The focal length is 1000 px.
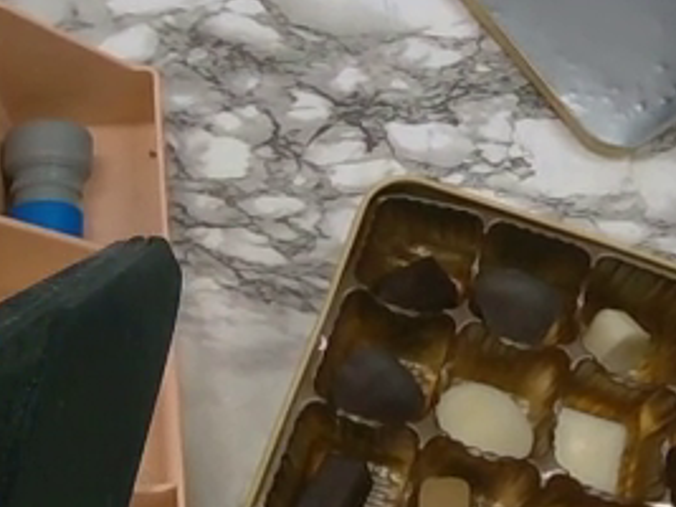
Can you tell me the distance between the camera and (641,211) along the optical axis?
441mm

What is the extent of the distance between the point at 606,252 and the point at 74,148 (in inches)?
8.21

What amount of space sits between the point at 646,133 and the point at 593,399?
0.147 m

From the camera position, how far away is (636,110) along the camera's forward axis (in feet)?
1.506

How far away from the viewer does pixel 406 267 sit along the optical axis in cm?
38.5

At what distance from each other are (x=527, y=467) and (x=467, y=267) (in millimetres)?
79

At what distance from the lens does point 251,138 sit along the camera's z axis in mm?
443

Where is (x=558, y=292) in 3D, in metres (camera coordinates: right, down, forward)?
(0.085, 0.015, 0.378)

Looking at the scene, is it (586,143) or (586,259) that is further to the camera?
(586,143)

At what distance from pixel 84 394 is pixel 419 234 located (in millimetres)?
274

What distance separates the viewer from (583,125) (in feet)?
1.464

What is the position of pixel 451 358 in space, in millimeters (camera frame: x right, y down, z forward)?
(43, 38, 371)

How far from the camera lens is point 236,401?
0.397 metres

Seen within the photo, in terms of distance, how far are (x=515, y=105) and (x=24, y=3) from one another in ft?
0.746

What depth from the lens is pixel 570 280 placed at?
37.6 centimetres

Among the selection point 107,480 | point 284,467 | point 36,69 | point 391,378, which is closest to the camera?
point 107,480

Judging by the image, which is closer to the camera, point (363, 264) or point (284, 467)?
point (284, 467)

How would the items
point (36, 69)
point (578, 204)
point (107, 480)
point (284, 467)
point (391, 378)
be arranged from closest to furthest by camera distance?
point (107, 480) → point (284, 467) → point (391, 378) → point (36, 69) → point (578, 204)

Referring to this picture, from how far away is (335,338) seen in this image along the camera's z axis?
1.183ft

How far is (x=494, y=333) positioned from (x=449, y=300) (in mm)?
22

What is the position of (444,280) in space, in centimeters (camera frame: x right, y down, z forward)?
(4.1, 1.0, 38.2)

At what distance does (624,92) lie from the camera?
1.518ft
